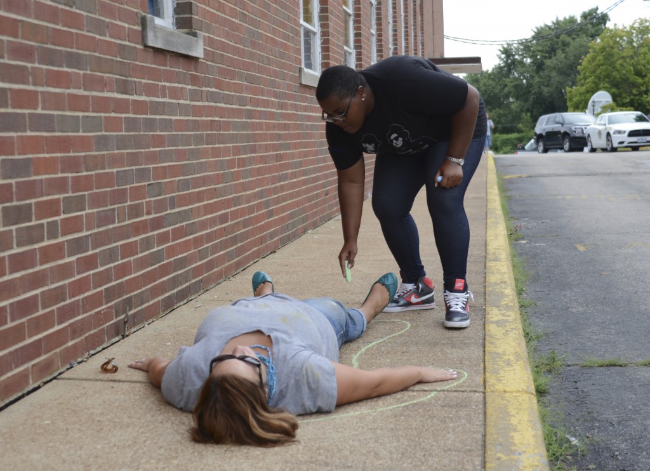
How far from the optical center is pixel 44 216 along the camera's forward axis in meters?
3.50

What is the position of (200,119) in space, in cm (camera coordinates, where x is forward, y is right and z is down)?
(534, -86, -80)

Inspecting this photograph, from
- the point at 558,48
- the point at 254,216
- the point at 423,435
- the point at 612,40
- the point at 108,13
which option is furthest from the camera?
the point at 558,48

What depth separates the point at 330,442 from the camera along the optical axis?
2842 millimetres

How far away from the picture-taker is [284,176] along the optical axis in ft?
24.4

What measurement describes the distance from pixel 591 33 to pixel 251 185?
79.3m

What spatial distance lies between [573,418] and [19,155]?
2660 mm

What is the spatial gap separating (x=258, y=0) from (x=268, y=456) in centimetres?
482

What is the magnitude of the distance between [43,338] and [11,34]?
1.33m

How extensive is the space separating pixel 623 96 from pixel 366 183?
39.6 m

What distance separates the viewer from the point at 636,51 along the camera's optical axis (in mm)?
45344

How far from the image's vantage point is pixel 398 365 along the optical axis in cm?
378

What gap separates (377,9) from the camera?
13.8 meters

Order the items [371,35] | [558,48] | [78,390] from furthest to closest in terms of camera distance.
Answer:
[558,48], [371,35], [78,390]

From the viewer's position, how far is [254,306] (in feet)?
11.3

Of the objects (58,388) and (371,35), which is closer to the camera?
(58,388)

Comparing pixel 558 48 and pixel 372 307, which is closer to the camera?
pixel 372 307

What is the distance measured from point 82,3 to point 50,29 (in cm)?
36

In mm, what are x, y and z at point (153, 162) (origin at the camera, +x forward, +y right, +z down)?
(4625, -1019, -433)

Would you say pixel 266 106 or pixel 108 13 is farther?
pixel 266 106

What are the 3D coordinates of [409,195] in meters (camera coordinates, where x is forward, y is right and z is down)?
(4.62, 0.50, -0.24)

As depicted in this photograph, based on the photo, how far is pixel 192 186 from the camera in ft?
17.0

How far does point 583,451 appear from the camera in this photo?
3053 millimetres
